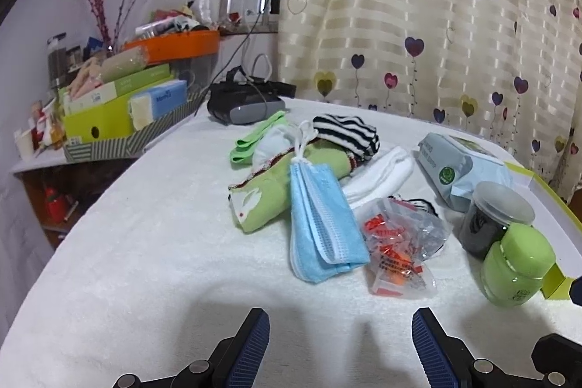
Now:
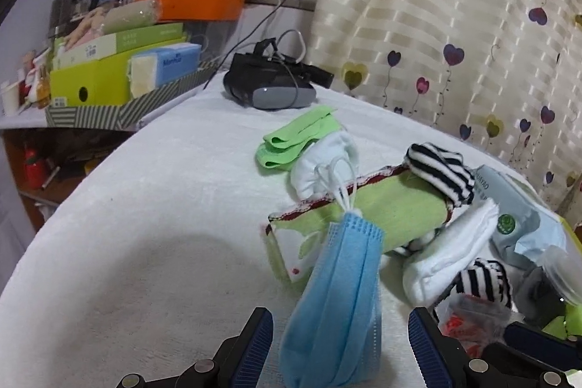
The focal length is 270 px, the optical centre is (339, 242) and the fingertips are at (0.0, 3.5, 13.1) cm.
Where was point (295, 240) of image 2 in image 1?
[242, 196]
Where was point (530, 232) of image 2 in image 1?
[464, 175]
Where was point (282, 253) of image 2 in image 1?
[234, 207]
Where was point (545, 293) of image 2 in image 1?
[483, 224]
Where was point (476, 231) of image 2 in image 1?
[382, 172]
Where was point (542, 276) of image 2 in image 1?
[476, 209]
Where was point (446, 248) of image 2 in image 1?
[351, 185]
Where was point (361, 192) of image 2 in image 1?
[285, 159]
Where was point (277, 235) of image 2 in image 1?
[232, 197]
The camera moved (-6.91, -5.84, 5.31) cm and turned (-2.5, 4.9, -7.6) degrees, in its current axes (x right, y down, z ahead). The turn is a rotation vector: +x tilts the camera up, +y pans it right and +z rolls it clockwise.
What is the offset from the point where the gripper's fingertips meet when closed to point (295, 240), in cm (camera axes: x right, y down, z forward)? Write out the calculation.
In image 1: (242, 196)
Lens distortion: too large to triangulate
Depth by eye ≈ 15.4 cm
Right of the camera = (x - centre x) × depth / focal length = (295 - 339) × 15.4 / 270 = -2.5 cm
Down from the camera = (y - centre y) × depth / focal length = (240 - 242) × 15.4 / 270 = -0.1 cm
Offset = (right, down, depth) - fingertips = (-2.5, -0.1, 15.4) - (0.0, 3.5, 13.1) = (-2.5, -3.6, 2.3) cm
Is that point where the fingertips would close? no
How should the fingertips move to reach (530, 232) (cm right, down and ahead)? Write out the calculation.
In image 1: (464, 175)
Lens distortion: too large to triangulate
Depth by eye ≈ 22.4 cm
Right of the camera ≈ 19.5 cm
Down from the camera ≈ -1.0 cm
Offset = (right, down, depth) - fingertips = (19.5, -1.0, 22.4) - (0.0, 3.5, 13.1) = (19.5, -4.5, 9.3) cm
Is that point where the fingertips would close? no
